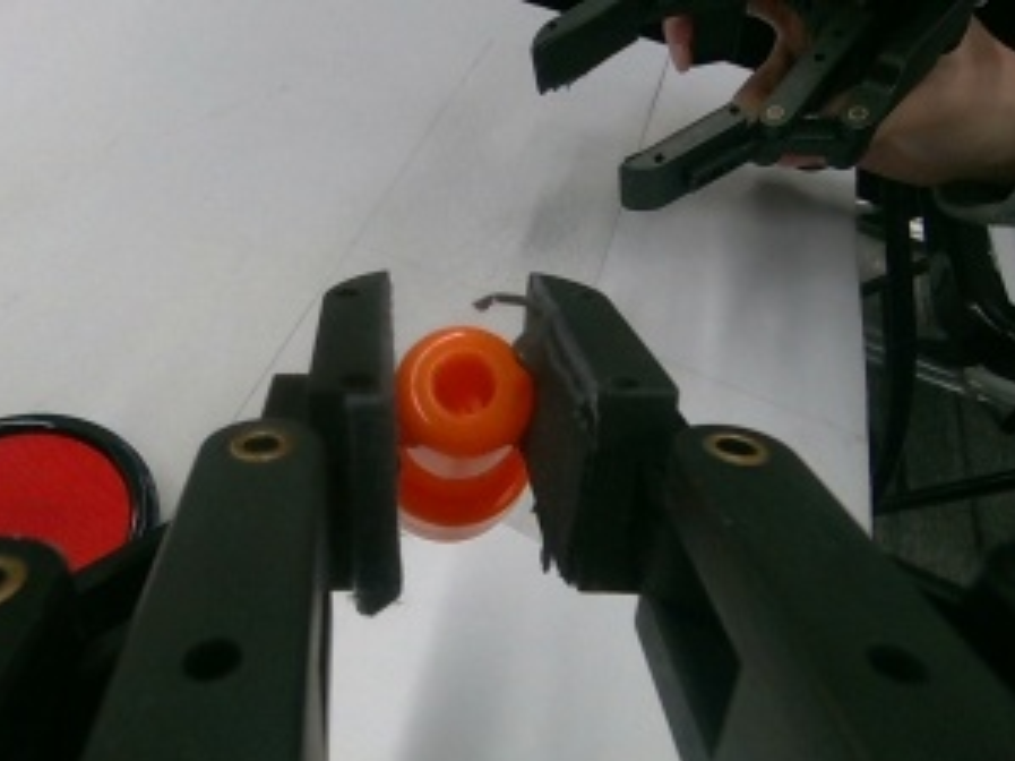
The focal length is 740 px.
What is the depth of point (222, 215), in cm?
27.9
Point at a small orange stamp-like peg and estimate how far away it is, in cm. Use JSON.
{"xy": [463, 382], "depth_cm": 10.7}
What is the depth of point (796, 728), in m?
0.052
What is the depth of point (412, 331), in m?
0.258
